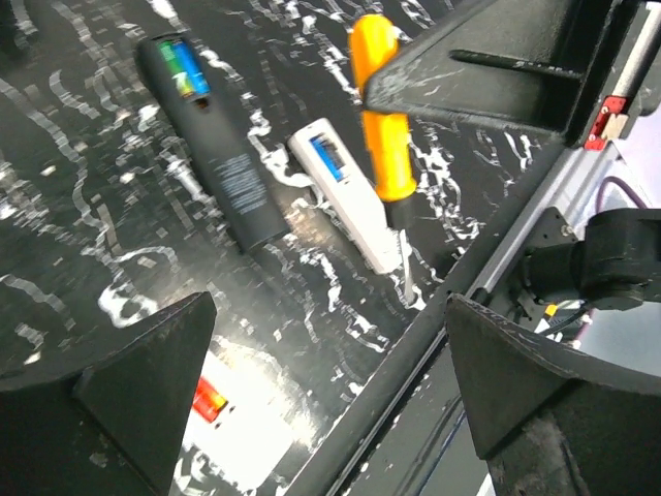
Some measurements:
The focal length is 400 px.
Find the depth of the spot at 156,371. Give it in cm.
Roughly 10.3 centimeters from the viewpoint.
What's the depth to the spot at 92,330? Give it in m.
Roughly 0.270 meters.
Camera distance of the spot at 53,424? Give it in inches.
The spot at 53,424 sits about 2.6 inches away.
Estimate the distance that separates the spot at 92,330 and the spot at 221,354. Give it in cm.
Best guess: 8.9 centimeters.
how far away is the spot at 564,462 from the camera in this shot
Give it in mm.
Around 74 millimeters.
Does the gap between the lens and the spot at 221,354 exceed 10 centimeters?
Yes.
